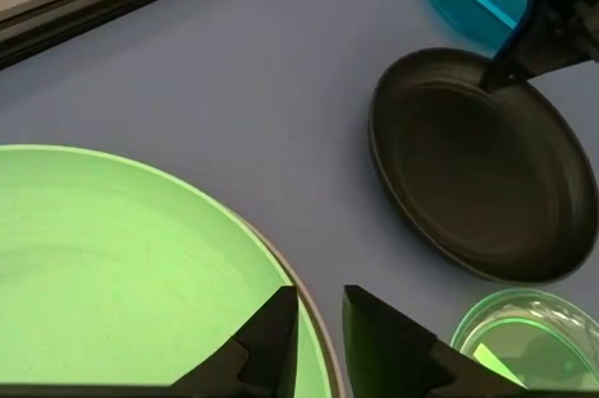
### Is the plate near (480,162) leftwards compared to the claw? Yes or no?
no

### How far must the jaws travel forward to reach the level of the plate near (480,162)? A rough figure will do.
23 cm more.

